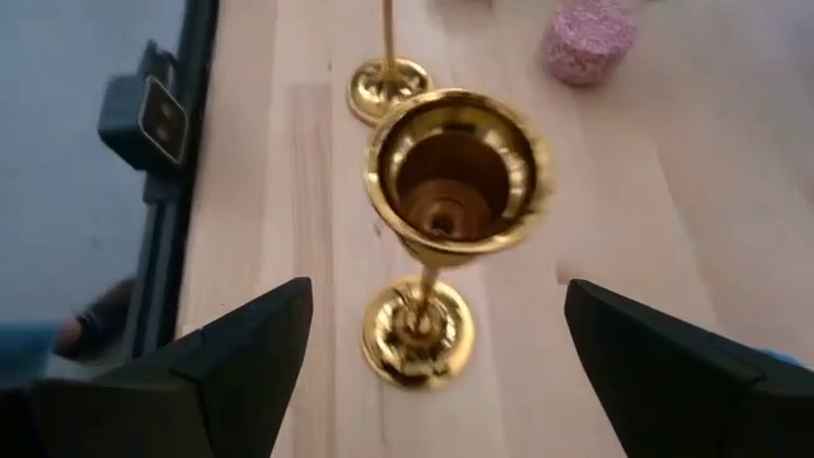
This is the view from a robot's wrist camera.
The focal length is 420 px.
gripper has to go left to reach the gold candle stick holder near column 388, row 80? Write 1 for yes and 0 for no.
1
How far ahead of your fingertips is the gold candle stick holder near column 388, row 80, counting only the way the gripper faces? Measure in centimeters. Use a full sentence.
Along where the gripper points, the separation between its tips and the gold candle stick holder near column 388, row 80 is 23.3 centimeters.
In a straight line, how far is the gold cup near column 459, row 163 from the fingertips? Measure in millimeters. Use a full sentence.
Measured at the fingertips, my distance to the gold cup near column 459, row 163 is 38 millimeters.
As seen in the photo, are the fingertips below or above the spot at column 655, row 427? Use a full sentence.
In the photo, the fingertips are above the spot at column 655, row 427.
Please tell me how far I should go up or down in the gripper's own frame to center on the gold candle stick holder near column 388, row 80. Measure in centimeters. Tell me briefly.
It's 5.1 centimeters up in the gripper's frame.
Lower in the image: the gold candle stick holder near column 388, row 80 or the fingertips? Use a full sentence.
The fingertips are lower in the image.
